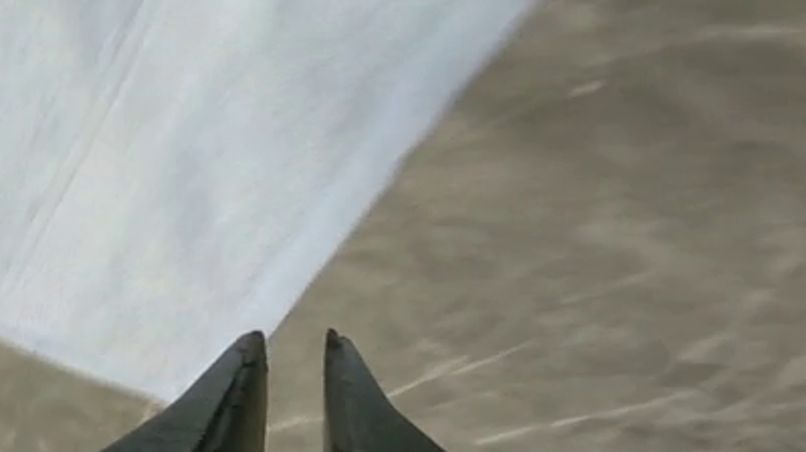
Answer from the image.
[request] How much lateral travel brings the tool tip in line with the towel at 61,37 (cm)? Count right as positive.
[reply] -6.3
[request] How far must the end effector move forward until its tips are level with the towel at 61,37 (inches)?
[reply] 3.7
